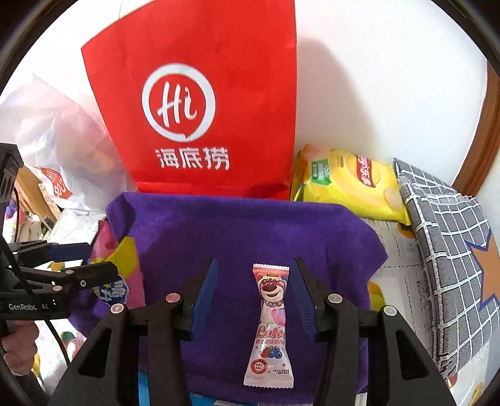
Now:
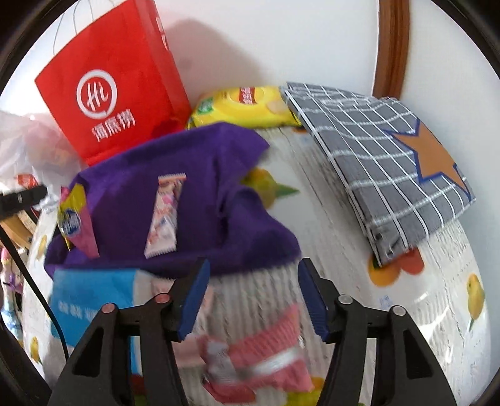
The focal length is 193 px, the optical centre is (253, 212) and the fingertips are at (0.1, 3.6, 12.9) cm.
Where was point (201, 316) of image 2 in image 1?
out of view
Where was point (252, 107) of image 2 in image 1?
[371, 192]
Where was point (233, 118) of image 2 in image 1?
[350, 201]
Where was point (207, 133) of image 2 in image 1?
[321, 214]
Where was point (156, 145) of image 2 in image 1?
[250, 206]
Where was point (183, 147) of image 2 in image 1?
[285, 220]
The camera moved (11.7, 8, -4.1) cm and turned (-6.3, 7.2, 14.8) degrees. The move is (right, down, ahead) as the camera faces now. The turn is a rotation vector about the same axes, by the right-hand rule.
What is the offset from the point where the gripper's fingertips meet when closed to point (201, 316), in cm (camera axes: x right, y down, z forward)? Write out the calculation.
Same point in image 1: out of view, so can't triangulate
Depth by eye ≈ 14.0 cm
Right of the camera ≈ -4.4 cm
Down from the camera ≈ 8.7 cm
Offset = (right, down, depth) - fingertips = (-4.4, 8.7, 14.0) - (0.1, 3.6, 12.9) = (-4.5, 5.1, 1.1) cm
Is that point where the fingertips would close? no
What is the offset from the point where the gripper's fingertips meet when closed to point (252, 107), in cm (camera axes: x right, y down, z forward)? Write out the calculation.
Same point in image 1: (371, 192)
Lens distortion: too large to triangulate
Depth by eye ≈ 27.8 cm
Right of the camera ≈ -0.2 cm
Down from the camera ≈ -16.9 cm
Offset = (right, down, depth) - fingertips = (-0.2, -16.9, 27.8) - (0.1, 3.6, 12.9) = (-0.3, -20.5, 14.9) cm
Is that point where the fingertips would close? no
